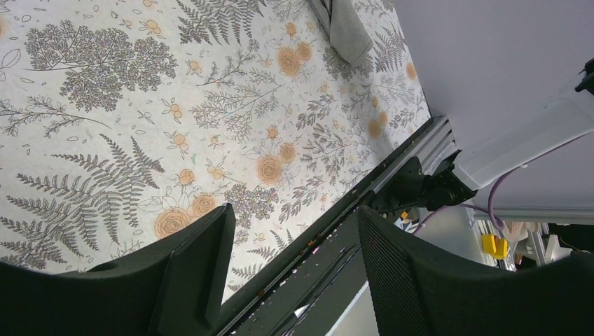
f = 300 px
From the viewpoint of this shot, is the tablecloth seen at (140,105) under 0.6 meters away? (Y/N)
Y
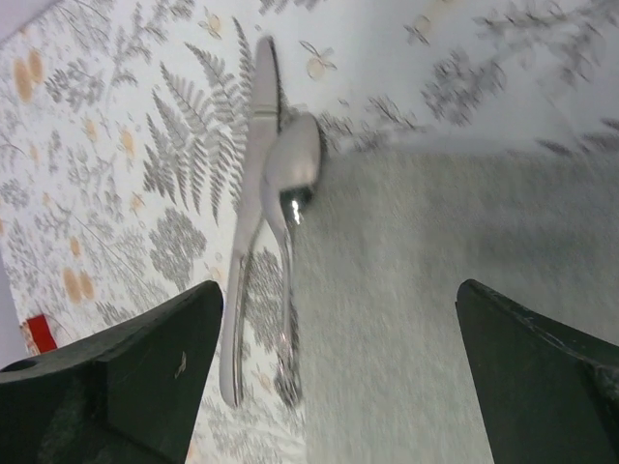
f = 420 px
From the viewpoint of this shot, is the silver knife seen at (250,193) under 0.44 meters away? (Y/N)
Y
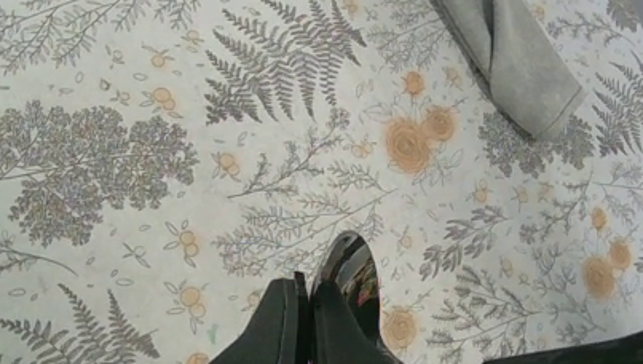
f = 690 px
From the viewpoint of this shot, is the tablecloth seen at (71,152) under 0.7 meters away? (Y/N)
Y
